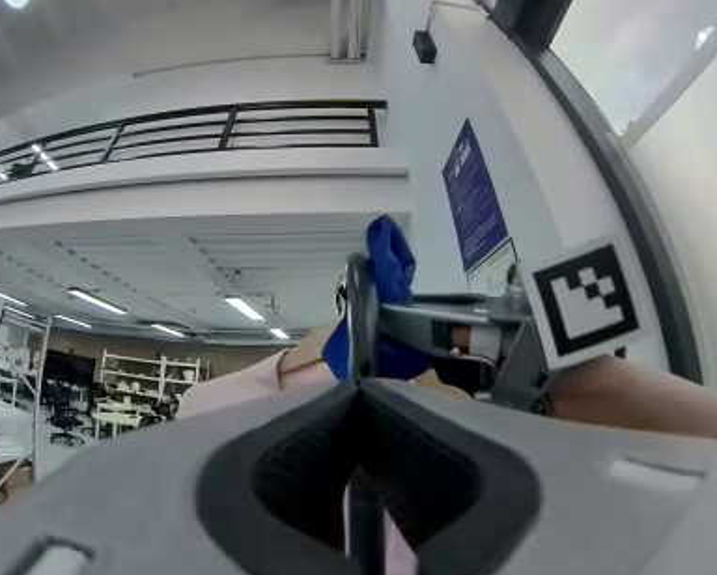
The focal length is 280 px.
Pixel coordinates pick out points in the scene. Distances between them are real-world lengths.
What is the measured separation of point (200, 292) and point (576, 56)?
4121mm

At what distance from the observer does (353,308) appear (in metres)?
0.22

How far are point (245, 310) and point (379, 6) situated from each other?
12.510 feet

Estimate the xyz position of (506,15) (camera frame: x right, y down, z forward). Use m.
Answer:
(0.598, -1.055, 0.731)

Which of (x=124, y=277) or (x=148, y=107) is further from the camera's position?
(x=124, y=277)

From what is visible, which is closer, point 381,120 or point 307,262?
point 381,120

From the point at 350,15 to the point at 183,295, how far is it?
4023 millimetres

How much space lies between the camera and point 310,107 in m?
2.16

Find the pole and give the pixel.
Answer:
(357,512)

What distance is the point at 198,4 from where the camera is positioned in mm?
2068

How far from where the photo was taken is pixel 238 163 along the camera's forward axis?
164.6 centimetres

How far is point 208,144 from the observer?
2038 millimetres

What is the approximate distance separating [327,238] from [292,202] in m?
0.82

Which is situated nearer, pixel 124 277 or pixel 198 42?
pixel 198 42

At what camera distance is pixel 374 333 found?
0.696 ft

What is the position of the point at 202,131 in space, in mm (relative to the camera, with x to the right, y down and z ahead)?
(-1404, -1355, 2084)

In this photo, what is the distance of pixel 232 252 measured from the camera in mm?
2666

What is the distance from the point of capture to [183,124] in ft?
6.90
